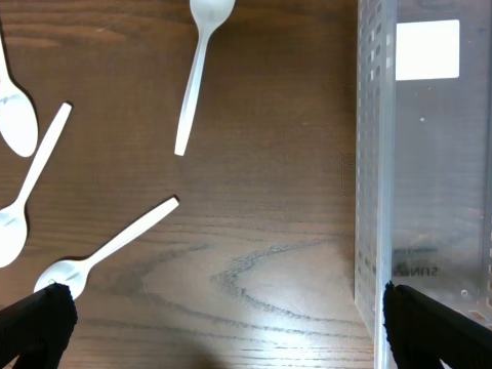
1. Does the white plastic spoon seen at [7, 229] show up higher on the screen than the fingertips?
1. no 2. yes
2.
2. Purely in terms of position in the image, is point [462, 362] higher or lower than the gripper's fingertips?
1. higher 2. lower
2.
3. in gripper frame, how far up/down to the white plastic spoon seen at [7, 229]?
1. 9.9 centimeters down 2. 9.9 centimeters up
1.
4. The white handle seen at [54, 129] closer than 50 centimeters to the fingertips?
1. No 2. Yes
2.
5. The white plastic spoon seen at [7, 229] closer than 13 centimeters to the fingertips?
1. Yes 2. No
2.
